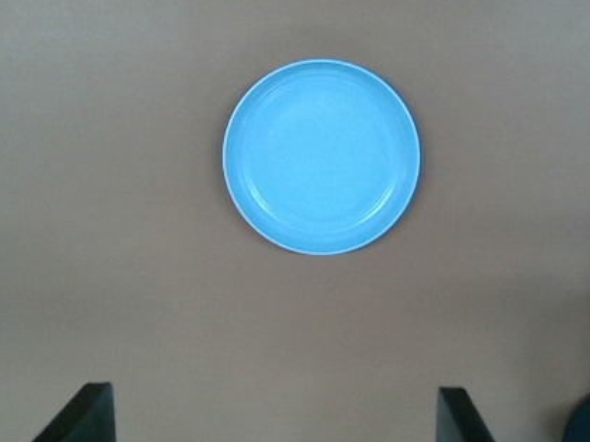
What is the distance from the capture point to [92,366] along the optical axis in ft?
2.092

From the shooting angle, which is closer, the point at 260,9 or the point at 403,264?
the point at 260,9

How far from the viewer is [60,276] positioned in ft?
2.020

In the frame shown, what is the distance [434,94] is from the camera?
1.796 ft

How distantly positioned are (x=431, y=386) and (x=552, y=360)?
13.7 centimetres

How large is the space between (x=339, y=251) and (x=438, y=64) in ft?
0.706

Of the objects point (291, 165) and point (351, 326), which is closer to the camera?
point (291, 165)

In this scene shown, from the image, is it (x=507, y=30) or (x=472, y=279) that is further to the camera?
(x=472, y=279)

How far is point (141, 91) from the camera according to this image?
56.5cm

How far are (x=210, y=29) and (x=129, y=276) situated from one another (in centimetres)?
27.9

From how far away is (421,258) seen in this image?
0.586m

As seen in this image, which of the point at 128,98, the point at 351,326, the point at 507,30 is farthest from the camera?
the point at 351,326

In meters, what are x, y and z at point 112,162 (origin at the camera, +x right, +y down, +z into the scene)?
(-0.191, -0.062, 0.583)

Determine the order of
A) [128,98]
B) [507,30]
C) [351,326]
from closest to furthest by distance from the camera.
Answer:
1. [507,30]
2. [128,98]
3. [351,326]

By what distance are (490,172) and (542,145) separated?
0.060 metres

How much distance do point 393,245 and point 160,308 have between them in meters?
0.264

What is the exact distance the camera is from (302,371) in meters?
0.623

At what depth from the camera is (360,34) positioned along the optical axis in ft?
1.768

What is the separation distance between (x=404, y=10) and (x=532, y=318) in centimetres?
35.5

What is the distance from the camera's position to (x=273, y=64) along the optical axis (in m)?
0.551

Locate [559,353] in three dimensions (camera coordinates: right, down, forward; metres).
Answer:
(0.294, 0.147, 0.601)

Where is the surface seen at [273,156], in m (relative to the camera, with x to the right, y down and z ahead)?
(-0.022, -0.067, 0.565)

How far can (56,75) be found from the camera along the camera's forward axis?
1.859ft
